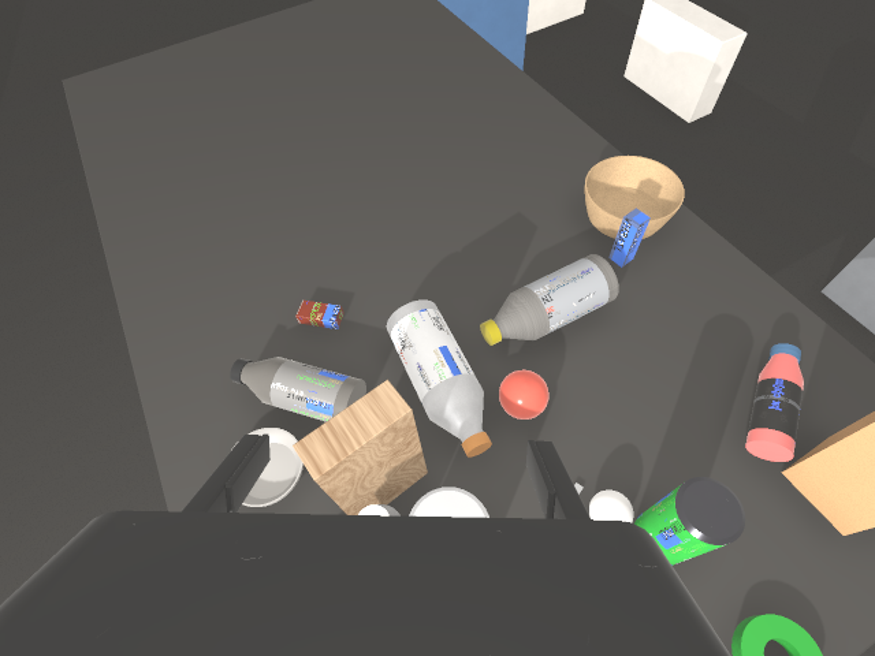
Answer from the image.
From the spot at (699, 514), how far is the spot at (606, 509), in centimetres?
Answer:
10.7 centimeters
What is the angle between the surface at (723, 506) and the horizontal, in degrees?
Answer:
0 degrees
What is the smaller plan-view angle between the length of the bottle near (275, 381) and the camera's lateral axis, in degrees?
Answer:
18 degrees
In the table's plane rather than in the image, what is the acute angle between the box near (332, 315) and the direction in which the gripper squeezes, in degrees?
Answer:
12 degrees
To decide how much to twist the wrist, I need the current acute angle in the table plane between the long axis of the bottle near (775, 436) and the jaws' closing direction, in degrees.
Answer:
64 degrees
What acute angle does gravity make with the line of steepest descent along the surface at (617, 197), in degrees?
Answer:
90 degrees
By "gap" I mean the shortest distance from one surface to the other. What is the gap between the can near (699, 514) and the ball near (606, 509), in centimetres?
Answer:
0.6 centimeters
